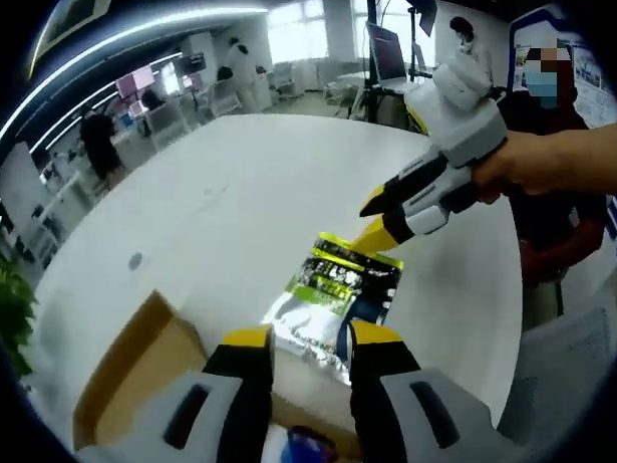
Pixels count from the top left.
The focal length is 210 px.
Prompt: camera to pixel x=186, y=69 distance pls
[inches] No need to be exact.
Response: It's about 85 inches away.

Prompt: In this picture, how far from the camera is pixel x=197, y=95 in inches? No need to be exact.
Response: It's about 105 inches away.

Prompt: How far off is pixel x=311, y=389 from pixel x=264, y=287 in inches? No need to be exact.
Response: About 5 inches.

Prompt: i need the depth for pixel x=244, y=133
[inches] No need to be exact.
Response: Maybe 25 inches.

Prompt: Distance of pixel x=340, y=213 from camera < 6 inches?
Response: no

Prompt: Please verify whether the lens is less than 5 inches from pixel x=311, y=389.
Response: no

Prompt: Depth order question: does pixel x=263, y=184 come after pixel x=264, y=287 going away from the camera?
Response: yes

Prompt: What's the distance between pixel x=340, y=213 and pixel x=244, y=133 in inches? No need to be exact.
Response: I'd say 20 inches.

